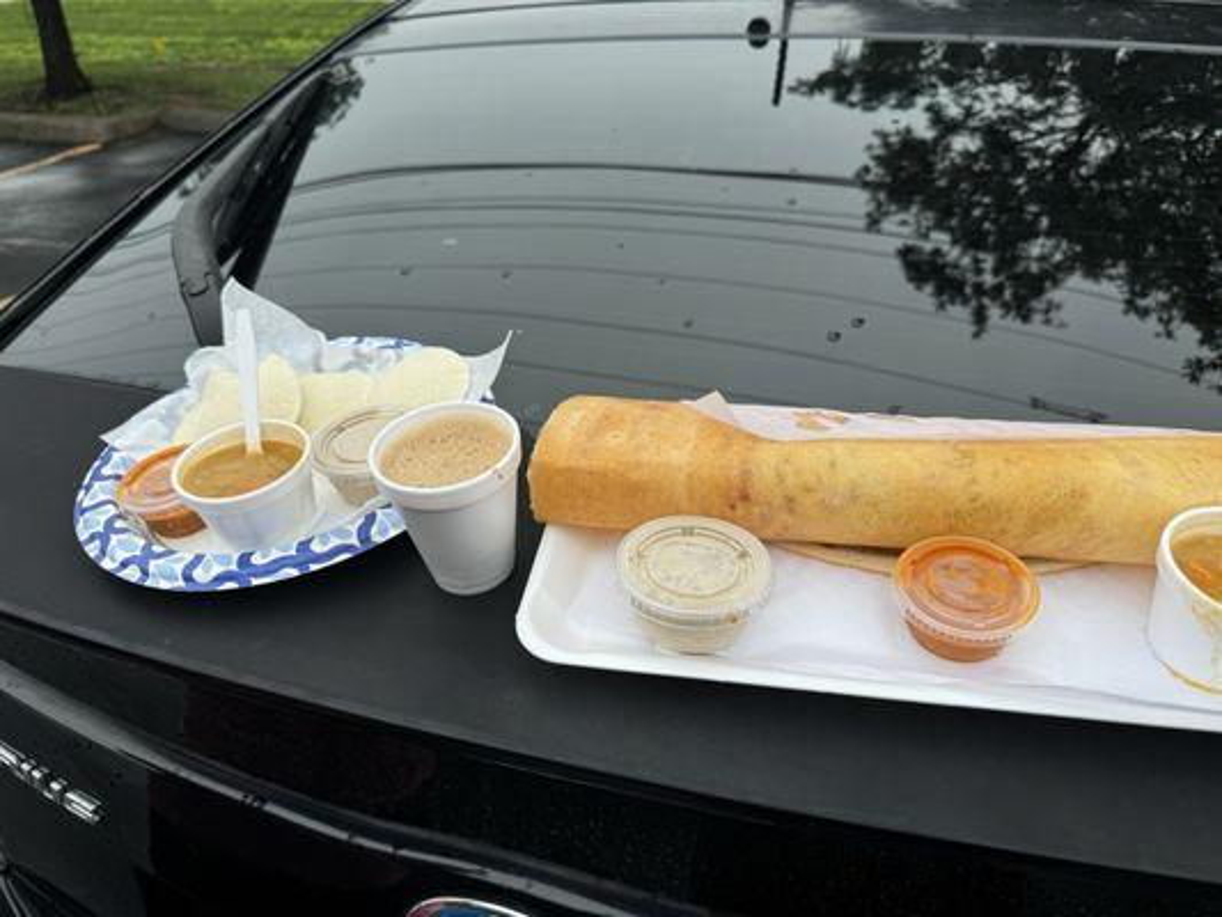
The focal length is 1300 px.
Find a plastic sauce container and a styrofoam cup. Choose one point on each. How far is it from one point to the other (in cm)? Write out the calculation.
Plastic sauce container: pixel (693, 581), depth ≈ 63.0 cm
Styrofoam cup: pixel (461, 507), depth ≈ 63.7 cm
Gap in the image plane ≈ 11.9 cm
Depth gap = 63.7 - 63.0 = 0.7 cm
Straight-line distance = √(gap in the image plane² + depth gap²) = √(11.9² + 0.7²) = 11.9 cm
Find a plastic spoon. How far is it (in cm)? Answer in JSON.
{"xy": [248, 381], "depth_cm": 72.8}
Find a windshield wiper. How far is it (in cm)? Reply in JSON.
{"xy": [241, 207], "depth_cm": 103.0}
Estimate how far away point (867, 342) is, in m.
0.802
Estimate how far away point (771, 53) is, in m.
1.101
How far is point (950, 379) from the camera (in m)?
0.773
